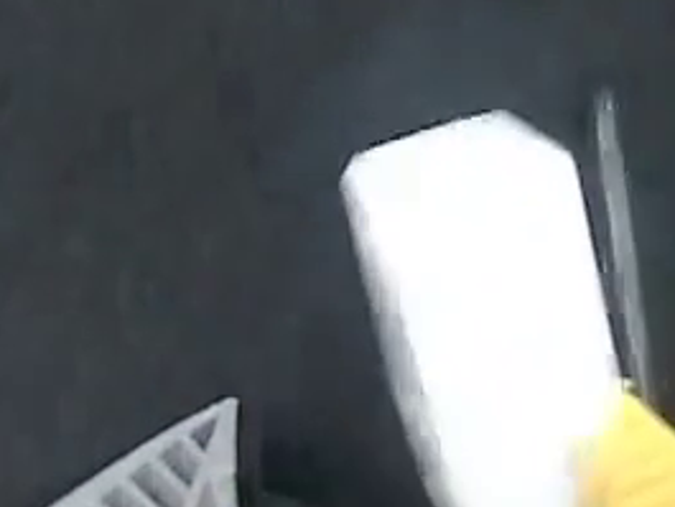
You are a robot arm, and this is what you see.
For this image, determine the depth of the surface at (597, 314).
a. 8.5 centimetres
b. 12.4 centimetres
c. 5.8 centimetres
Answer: b.
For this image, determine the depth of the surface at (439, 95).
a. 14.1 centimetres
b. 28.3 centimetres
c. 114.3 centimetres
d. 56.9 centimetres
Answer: a.
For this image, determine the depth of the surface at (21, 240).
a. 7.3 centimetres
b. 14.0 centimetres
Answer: b.
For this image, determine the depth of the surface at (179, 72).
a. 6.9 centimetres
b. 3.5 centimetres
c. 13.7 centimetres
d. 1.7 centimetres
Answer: c.
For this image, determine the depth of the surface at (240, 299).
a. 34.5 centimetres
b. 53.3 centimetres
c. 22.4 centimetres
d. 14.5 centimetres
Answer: d.
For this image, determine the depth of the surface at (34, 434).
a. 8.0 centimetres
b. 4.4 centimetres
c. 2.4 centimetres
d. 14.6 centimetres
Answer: d.
